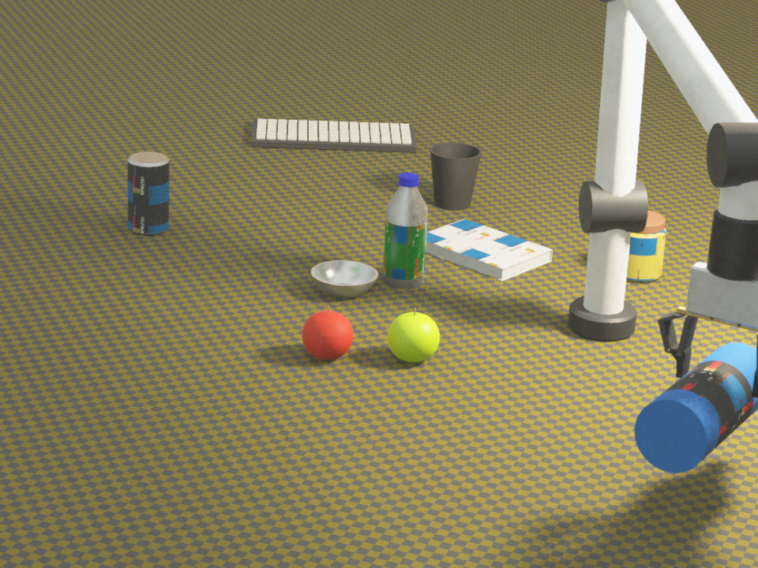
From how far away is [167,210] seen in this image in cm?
313.4

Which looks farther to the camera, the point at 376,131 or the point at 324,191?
the point at 376,131

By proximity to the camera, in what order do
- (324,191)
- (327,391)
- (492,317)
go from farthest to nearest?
(324,191), (492,317), (327,391)

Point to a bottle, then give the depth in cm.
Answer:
[699, 410], 221.9 cm

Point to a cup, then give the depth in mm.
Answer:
(454,174), 3266 mm

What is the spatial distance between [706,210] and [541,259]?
0.418 m

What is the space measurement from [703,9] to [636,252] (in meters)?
1.792

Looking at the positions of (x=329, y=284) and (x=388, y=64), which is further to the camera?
(x=388, y=64)

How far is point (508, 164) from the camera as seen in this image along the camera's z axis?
3.537m

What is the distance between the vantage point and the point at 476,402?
8.593ft

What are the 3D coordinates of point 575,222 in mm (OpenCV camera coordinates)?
(327, -102, 3273)

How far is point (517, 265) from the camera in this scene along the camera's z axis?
304.3 cm

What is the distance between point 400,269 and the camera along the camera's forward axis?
296.1 centimetres

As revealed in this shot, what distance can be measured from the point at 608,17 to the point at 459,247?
531 mm

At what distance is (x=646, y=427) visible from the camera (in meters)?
2.245

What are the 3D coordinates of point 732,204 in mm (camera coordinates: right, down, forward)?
(407, -91, 2260)

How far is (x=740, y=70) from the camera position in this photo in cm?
417.9

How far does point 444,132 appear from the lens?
3.689 m

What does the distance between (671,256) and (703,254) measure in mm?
56
